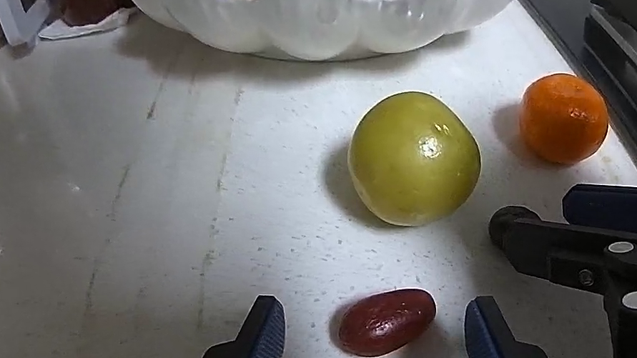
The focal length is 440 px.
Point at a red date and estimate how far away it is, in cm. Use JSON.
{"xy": [386, 331], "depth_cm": 12.9}
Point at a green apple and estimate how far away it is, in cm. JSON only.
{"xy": [415, 157], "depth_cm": 14.2}
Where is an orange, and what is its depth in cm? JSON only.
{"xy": [563, 118], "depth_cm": 18.0}
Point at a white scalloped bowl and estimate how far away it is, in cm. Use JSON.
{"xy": [322, 22], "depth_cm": 18.2}
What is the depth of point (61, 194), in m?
0.172
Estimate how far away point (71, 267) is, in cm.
14.8
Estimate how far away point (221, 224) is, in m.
0.168
